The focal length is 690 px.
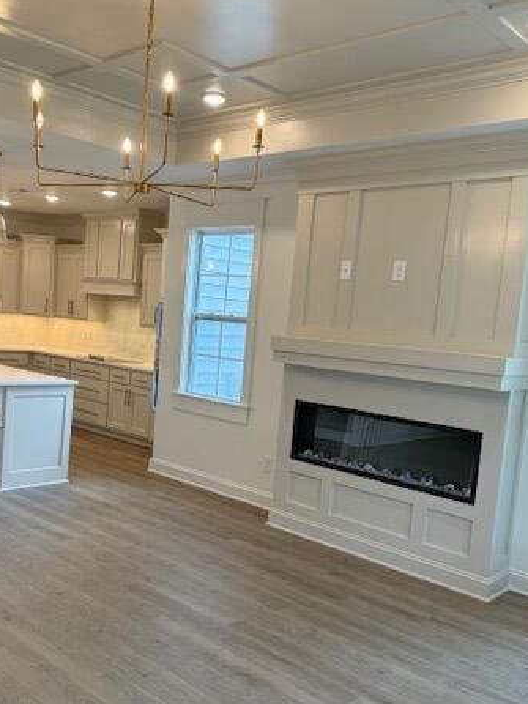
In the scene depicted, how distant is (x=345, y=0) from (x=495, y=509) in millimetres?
2771

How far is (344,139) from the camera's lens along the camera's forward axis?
4.38 m

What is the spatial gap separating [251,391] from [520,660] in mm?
2861

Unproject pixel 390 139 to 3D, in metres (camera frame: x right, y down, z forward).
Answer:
(0.75, -1.26, 4.24)

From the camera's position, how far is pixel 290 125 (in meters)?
4.63

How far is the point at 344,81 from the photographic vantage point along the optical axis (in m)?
4.13

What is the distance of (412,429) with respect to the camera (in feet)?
14.6

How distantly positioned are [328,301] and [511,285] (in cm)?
125

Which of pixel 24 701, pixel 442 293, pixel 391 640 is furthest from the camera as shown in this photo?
pixel 442 293

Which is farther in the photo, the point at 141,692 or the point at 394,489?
the point at 394,489

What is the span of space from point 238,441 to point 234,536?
1.10m

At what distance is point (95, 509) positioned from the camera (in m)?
4.95

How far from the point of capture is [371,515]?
4.49m

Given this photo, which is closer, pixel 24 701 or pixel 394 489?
pixel 24 701

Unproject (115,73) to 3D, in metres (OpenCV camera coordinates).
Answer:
(-0.89, -1.67, 4.16)

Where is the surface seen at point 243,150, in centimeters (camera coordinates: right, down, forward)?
(-15, -139, 484)

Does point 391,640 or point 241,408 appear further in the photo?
point 241,408

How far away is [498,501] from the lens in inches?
158

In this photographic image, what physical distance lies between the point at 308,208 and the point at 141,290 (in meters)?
3.55

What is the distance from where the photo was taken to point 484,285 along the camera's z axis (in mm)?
4103

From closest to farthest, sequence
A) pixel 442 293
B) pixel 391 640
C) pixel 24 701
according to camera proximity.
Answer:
pixel 24 701, pixel 391 640, pixel 442 293

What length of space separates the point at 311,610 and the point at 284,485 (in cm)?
143

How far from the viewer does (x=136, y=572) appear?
12.6ft
